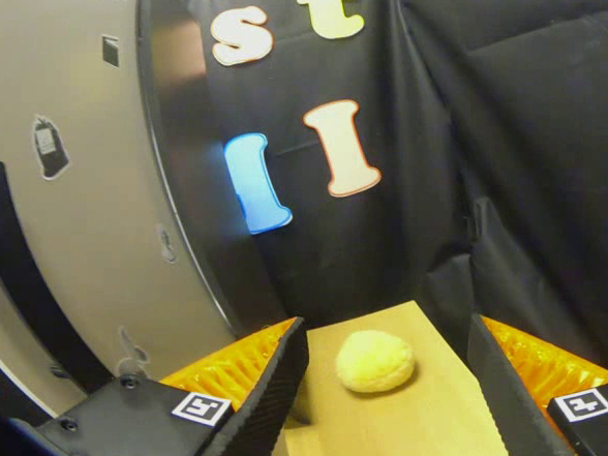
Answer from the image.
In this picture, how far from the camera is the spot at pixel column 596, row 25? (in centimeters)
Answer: 28.7 cm
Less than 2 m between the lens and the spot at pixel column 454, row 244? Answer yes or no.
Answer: Yes
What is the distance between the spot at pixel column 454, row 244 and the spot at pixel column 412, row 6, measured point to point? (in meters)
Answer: 0.850 m
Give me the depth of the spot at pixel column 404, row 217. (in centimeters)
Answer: 99.0 cm
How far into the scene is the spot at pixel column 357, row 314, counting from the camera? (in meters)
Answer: 1.030 m
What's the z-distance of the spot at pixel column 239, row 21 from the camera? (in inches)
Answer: 33.4 in
